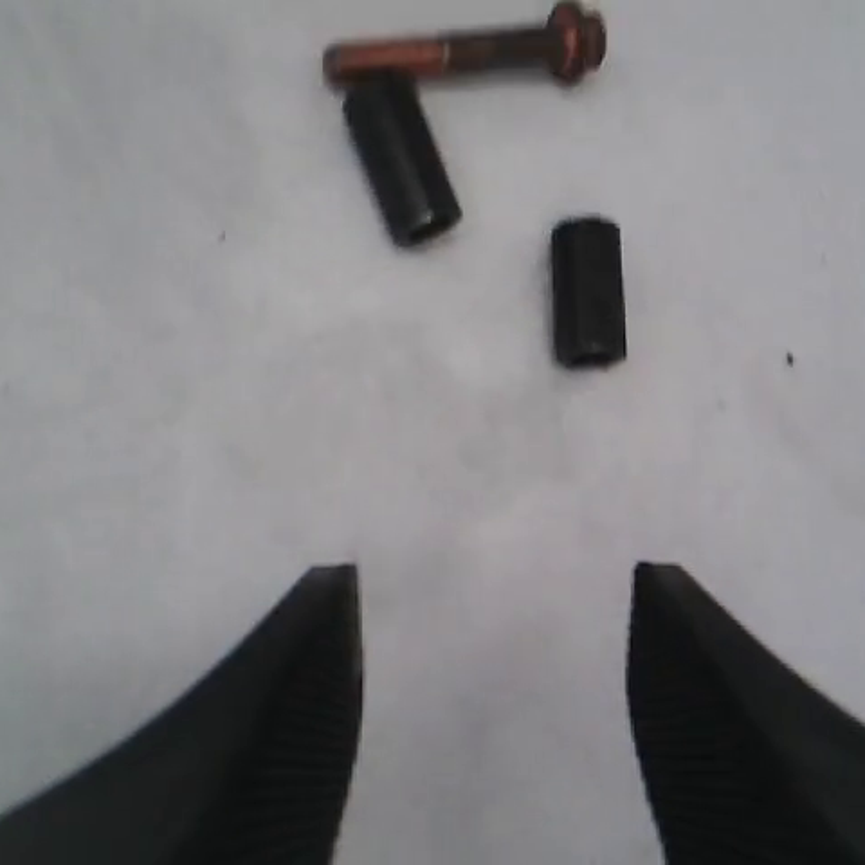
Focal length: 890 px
[request] How much jaw opening does the lone sleeve located at x=591, y=294 require?
a: 30 millimeters
b: 18 millimeters
c: 53 millimeters
d: 91 millimeters
[reply] b: 18 millimeters
[request] Estimate, in the real 3D scene, the distance from the loose bolt located at x=469, y=47 to the lone sleeve located at x=591, y=294.
a: 69 millimeters
b: 202 millimeters
c: 40 millimeters
d: 118 millimeters
[reply] a: 69 millimeters
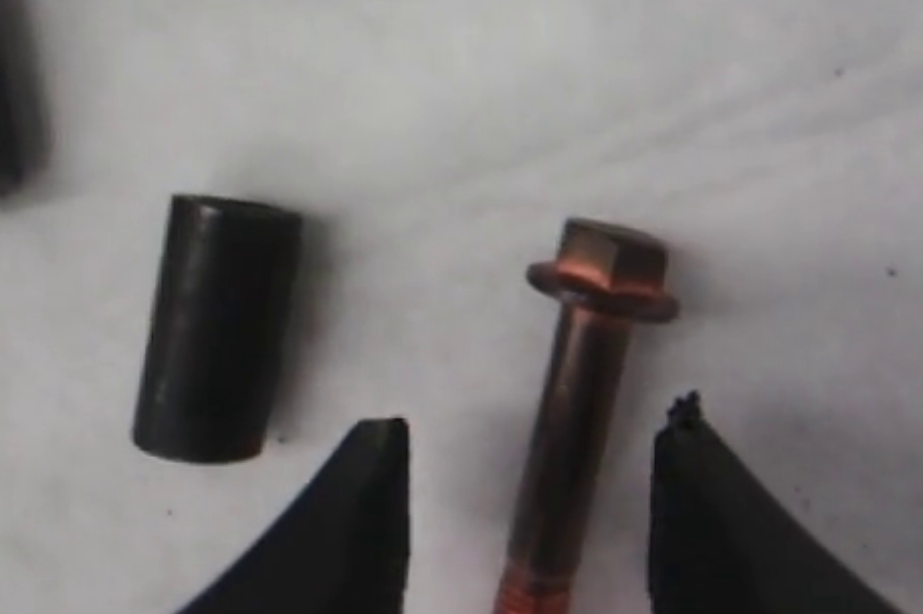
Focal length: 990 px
[request] How much jaw opening does the black sleeve located at x=219, y=326 require in millimetres?
[reply] 18 millimeters.
[request] Estimate, in the real 3D scene, the distance from the copper bolt located at x=570, y=429 to the black sleeve located at x=219, y=326.
a: 86 millimeters
b: 15 millimeters
c: 48 millimeters
d: 27 millimeters
[reply] c: 48 millimeters
